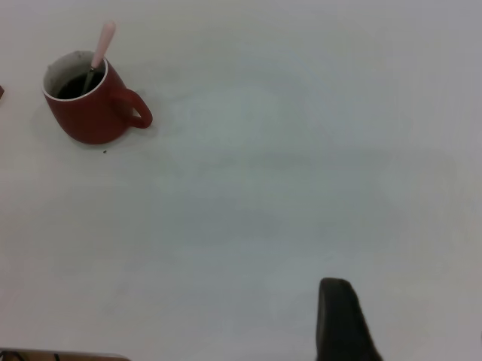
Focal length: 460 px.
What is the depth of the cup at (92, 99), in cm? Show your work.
Physical size ≈ 9.4 cm
Edges: (59, 124), (120, 80)
Size in the image = √((120 − 59)² + (124 − 80)²) = 75 px
Distance = focal length × physical size / size in the image = 460 × 9.4 / 75 = 57.7 cm
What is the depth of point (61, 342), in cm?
46.8
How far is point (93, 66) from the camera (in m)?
0.56
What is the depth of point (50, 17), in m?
0.72
